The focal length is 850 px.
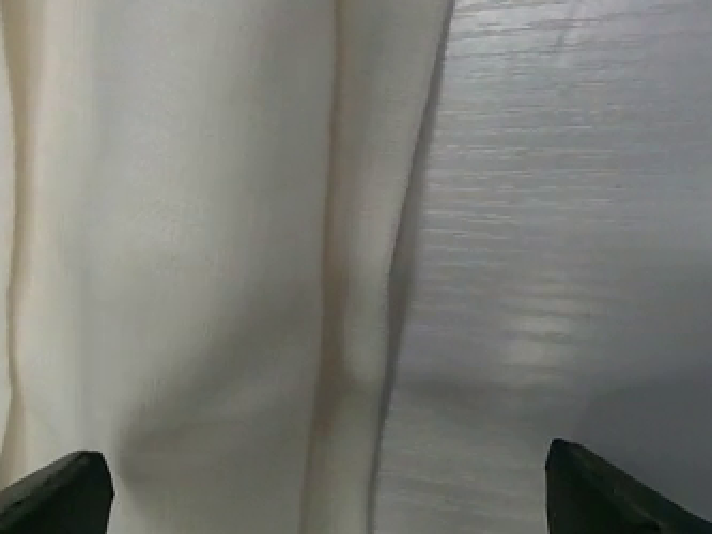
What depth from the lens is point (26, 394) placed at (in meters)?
0.21

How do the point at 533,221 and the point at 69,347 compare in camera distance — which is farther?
the point at 69,347

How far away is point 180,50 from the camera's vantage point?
0.15 metres

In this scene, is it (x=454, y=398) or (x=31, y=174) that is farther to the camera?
(x=31, y=174)

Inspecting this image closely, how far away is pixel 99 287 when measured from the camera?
165 mm

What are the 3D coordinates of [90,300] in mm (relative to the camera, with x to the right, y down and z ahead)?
(-53, 7, 169)

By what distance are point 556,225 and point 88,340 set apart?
96mm

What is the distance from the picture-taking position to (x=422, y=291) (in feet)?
0.51

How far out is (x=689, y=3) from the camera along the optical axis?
0.403 ft

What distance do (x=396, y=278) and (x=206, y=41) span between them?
52 millimetres

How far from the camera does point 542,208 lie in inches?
5.51

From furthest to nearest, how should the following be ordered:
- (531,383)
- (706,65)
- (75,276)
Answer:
(75,276)
(531,383)
(706,65)

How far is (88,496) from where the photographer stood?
134 millimetres

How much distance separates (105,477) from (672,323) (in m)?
0.10

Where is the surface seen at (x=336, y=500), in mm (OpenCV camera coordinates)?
(-4, 49, 175)

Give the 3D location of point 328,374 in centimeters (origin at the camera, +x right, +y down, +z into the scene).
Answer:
(-0.6, 2.2, 16.7)

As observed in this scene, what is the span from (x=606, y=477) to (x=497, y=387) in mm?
34

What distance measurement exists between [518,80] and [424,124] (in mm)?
18

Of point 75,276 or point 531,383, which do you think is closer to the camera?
point 531,383

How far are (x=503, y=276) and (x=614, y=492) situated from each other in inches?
1.76

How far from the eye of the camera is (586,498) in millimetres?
123

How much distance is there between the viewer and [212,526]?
0.17 metres

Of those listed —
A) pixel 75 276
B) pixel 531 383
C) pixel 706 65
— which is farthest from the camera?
pixel 75 276
